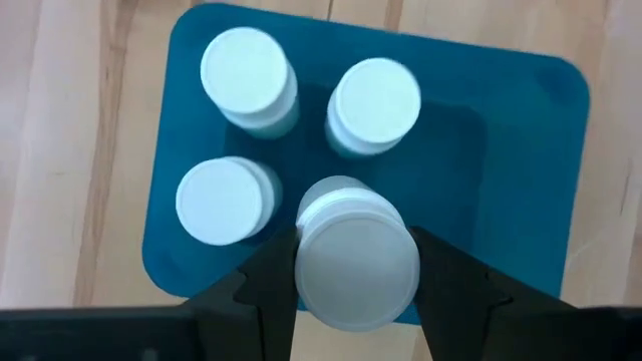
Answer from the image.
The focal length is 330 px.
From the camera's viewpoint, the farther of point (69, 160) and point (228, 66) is point (69, 160).
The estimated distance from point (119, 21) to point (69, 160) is 9.5 centimetres.
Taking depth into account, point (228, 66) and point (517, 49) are 19.4 centimetres apart.
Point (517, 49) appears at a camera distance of 21.6 centimetres.
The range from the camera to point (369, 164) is 20.9 centimetres.
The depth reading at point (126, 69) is 20.7 centimetres.
